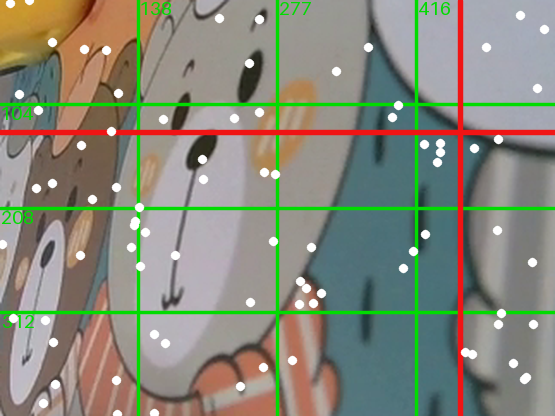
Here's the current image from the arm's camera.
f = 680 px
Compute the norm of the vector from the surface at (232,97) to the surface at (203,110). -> Around 5 millimetres.
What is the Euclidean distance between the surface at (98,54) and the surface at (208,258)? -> 55 millimetres
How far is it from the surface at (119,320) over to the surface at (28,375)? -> Straight line: 32 millimetres.
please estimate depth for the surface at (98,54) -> 106 millimetres, roughly.
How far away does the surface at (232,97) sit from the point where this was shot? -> About 68 millimetres.
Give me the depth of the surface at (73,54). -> That's 118 millimetres.
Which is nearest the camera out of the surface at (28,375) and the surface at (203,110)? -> Closer: the surface at (203,110)
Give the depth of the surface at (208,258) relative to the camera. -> Roughly 63 millimetres from the viewpoint.
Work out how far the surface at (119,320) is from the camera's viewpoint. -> I'd say 76 millimetres.
